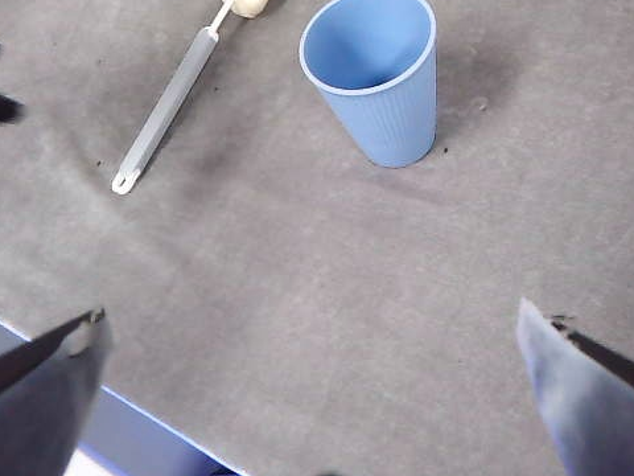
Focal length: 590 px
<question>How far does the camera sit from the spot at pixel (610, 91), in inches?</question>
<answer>15.9 in</answer>
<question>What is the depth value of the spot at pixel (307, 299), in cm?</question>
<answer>41.7 cm</answer>
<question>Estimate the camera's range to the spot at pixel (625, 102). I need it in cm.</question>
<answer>39.9 cm</answer>
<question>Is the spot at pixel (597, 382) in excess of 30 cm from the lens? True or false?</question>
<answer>false</answer>
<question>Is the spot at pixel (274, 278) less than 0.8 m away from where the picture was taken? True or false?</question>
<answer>true</answer>
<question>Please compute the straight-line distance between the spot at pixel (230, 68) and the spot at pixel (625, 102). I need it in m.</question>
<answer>0.318 m</answer>
